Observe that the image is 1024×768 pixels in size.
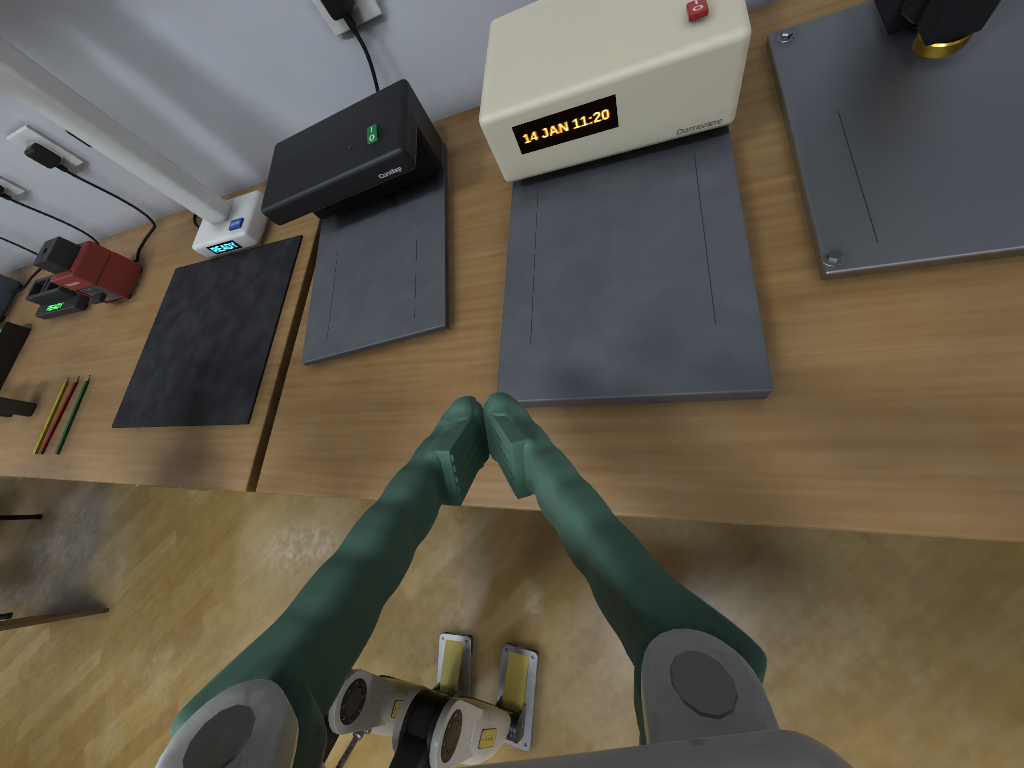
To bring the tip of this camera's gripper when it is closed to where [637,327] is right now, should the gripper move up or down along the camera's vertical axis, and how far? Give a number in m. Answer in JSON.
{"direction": "up", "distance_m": 0.077}

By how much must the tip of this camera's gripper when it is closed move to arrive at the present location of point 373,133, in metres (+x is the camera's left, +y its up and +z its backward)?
(0.170, 0.348, -0.311)

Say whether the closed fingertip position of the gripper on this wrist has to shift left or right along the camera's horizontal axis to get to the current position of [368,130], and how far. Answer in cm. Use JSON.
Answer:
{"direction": "left", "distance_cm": 17.8}

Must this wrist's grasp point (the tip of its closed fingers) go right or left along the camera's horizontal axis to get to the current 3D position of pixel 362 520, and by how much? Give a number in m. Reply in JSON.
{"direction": "left", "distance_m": 0.031}

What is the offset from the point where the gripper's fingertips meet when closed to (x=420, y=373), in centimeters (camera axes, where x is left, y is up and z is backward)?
(11.0, 3.3, -31.9)

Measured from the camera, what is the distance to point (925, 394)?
0.304m

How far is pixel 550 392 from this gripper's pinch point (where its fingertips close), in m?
0.219

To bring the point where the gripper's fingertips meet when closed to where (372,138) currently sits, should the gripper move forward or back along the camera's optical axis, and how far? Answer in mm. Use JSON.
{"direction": "forward", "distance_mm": 311}

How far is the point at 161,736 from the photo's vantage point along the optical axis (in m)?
1.396

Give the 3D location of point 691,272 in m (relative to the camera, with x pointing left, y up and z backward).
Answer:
(-0.182, 0.113, -0.376)

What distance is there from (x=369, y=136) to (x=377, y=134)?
0.039 ft

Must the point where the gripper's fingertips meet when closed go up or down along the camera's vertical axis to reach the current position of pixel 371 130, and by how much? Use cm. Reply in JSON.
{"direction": "up", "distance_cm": 35.3}

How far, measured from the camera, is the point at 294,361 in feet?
1.939

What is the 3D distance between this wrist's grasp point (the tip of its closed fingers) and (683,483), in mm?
253

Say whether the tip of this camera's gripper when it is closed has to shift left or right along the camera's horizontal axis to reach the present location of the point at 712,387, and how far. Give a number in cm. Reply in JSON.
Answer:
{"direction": "right", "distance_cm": 19.3}

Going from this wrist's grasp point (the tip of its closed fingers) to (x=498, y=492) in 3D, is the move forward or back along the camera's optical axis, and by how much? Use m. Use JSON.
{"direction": "forward", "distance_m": 0.230}

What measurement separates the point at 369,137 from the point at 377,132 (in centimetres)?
1.2

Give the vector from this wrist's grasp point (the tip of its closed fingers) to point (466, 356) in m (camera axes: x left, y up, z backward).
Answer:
(0.047, 0.054, -0.302)

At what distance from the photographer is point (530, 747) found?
966 mm

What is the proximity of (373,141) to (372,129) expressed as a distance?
0.060 feet
